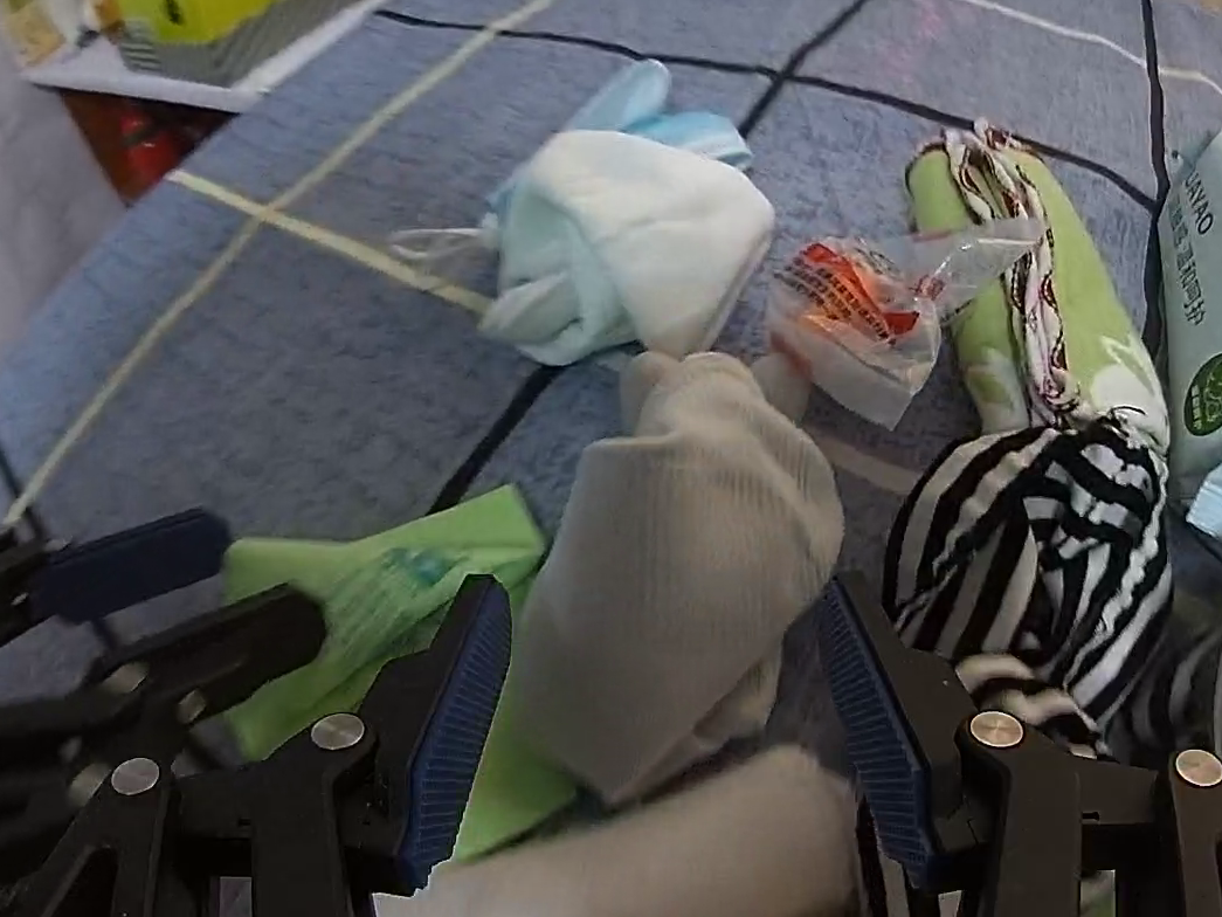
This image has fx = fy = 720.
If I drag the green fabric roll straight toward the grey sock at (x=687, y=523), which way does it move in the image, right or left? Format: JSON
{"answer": "left"}
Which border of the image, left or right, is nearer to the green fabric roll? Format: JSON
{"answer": "right"}
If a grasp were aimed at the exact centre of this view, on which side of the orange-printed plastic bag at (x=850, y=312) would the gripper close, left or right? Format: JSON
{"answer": "left"}
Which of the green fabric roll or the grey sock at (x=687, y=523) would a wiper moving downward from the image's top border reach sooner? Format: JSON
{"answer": "the green fabric roll"}
